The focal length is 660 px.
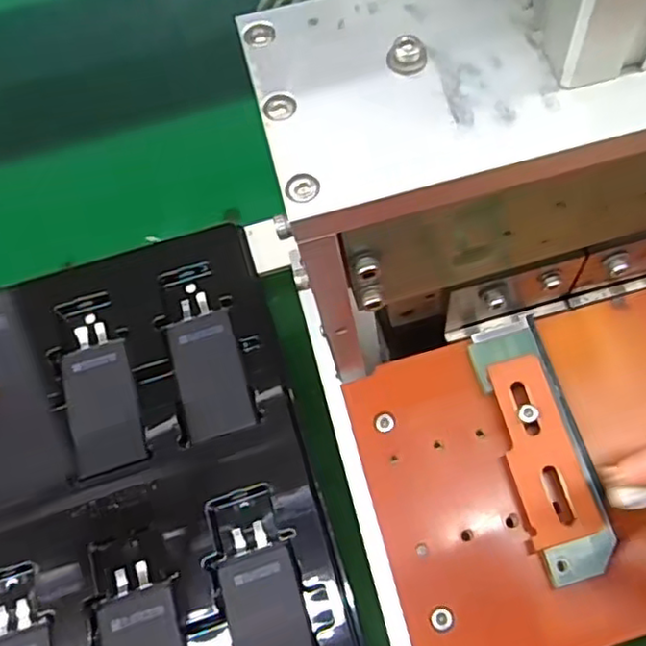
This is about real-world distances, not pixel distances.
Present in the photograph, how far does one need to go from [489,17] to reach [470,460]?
17.7 centimetres

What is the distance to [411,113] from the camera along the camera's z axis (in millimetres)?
193

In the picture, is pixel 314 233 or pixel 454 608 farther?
pixel 454 608

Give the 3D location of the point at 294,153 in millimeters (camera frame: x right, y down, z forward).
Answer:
(-7, -49, 192)

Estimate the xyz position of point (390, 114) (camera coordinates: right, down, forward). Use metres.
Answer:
(0.021, -0.061, 0.194)

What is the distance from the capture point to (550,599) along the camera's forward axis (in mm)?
258

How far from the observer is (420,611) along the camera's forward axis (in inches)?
10.29

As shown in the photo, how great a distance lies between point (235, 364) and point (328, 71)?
258mm

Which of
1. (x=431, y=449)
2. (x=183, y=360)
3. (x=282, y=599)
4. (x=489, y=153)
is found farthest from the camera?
(x=183, y=360)

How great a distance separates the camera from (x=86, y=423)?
1.404ft

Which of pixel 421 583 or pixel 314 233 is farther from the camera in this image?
pixel 421 583

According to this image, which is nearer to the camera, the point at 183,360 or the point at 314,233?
the point at 314,233

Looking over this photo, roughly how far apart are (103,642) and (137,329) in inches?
7.42

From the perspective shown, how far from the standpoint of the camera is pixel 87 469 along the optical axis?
0.413 metres

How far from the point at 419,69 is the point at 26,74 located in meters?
0.616

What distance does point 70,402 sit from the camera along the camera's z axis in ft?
1.429

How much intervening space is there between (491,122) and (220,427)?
0.926 feet

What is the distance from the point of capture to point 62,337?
0.458 m

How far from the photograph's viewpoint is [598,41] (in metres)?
0.173

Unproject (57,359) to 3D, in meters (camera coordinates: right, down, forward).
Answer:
(-0.170, 0.025, 0.450)

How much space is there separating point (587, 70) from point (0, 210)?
0.624 metres

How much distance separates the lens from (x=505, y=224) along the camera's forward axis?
0.713 ft

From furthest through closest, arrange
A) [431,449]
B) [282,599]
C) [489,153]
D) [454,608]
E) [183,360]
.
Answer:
[183,360]
[282,599]
[431,449]
[454,608]
[489,153]
